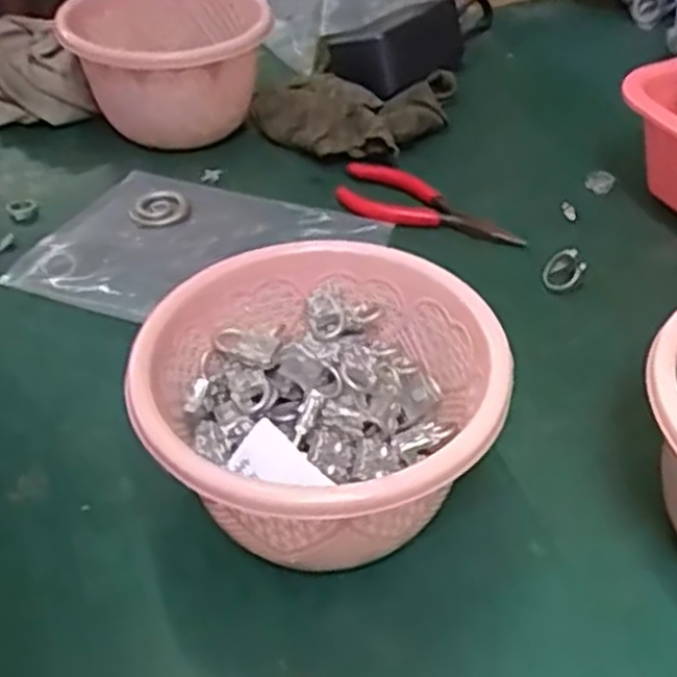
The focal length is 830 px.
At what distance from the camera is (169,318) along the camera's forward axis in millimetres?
352

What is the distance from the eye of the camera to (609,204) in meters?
0.57

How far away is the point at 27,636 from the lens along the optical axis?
34.2 centimetres

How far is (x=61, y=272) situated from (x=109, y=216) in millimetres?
59

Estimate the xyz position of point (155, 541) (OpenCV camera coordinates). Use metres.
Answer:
(-0.081, 0.090, 0.372)

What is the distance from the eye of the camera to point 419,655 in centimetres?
32.9

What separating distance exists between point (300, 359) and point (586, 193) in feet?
0.98

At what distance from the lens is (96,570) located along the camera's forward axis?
36.5 centimetres

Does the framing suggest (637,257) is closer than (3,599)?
No

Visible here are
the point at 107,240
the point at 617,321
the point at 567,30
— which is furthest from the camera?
the point at 567,30

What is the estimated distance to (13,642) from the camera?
1.118 ft

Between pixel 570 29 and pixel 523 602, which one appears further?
pixel 570 29

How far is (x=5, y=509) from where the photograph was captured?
38.3cm

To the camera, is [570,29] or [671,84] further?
[570,29]

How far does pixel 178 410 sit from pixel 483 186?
362 millimetres

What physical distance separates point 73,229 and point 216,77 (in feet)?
0.46

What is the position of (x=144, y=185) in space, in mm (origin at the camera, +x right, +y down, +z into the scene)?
(-133, -105, 573)

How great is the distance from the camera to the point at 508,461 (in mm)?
400

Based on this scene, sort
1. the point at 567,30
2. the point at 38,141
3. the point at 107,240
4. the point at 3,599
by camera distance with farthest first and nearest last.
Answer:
the point at 567,30
the point at 38,141
the point at 107,240
the point at 3,599

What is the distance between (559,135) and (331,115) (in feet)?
0.63

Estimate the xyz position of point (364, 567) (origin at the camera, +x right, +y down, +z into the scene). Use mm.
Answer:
(11, 98, 355)

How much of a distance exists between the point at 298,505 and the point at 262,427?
8.1 cm

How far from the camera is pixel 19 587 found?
14.09 inches
